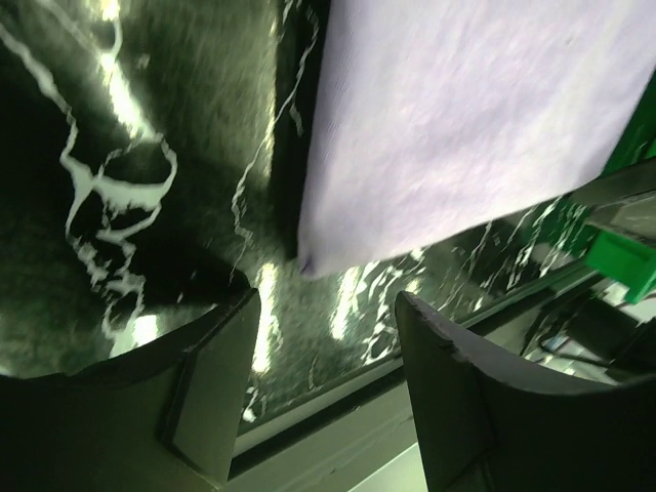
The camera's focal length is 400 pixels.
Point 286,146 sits 127 millimetres from the camera.
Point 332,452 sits 275 millimetres from the camera.
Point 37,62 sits 80 millimetres from the camera.
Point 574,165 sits 240 millimetres from the camera.
